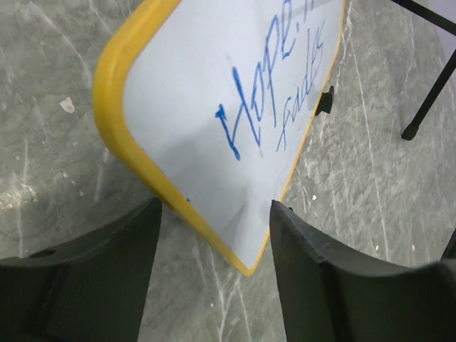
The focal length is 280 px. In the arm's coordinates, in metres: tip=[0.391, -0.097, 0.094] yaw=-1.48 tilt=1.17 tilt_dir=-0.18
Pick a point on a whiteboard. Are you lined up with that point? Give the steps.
Whiteboard: pixel (185, 92)
Spot straight below the gripper: (216, 205)
Gap right in the image ≈ -0.042 m
Gap up in the image ≈ 0.031 m
Image right, in the arm's axes = (cos(yaw), sin(yaw)) = (cos(-1.48), sin(-1.48)) = (0.091, -0.996)
Image up, in the arm's axes = (-sin(yaw), cos(yaw)) = (0.996, 0.091)
Move = gap right * image right + gap up * image up = -0.042 * (0.091, -0.996) + 0.031 * (0.996, 0.091) = (0.027, 0.045) m
New position = tip + move = (0.391, -0.097) + (0.027, 0.045) = (0.418, -0.052) m
Distance to move = sqrt(0.027^2 + 0.045^2) = 0.052 m
Lined up (within 0.02 m)? 0.052 >= 0.02, so no
